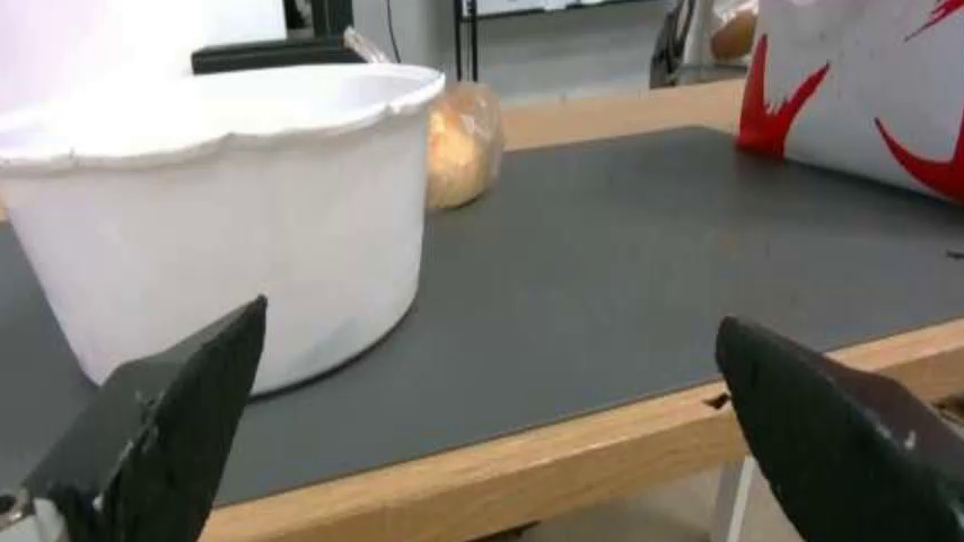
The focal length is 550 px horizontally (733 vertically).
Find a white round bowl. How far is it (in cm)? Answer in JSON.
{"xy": [210, 211], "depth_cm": 21.4}
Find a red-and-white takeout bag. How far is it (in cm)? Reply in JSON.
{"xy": [876, 55], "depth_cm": 37.3}
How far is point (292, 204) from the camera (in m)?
0.23
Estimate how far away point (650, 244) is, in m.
0.37
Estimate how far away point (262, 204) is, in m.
0.22
